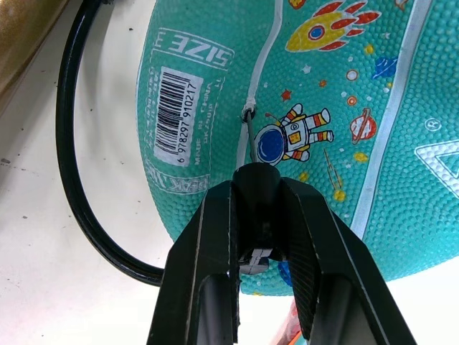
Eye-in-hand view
<question>What's the depth of the white barcode label in this frame (inches)? Reply in plain English.</question>
<answer>Roughly 4.0 inches from the viewpoint.</answer>
<question>What is the longest dimension of the white barcode label (inches)? Reply in plain English.</question>
<answer>About 1.3 inches.</answer>
<question>In the real world, how wide is the white barcode label (inches)? Reply in plain English.</question>
<answer>My estimate is 0.5 inches.</answer>
